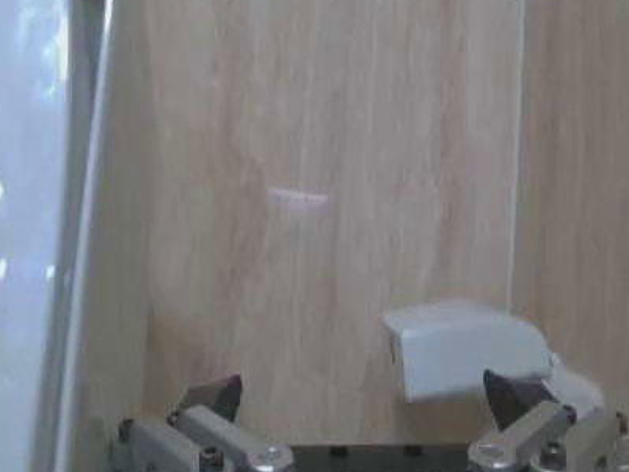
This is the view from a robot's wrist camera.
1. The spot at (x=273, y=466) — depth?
It's about 12.4 cm away.
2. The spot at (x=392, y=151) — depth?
It's about 48.3 cm away.
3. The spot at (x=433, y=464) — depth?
It's about 13.0 cm away.
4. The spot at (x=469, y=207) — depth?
It's about 48.2 cm away.
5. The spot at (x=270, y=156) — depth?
It's about 47.7 cm away.
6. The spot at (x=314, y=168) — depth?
It's about 47.8 cm away.
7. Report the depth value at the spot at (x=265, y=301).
About 46.8 cm.
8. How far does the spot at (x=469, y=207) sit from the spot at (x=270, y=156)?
Roughly 19.4 cm in a straight line.
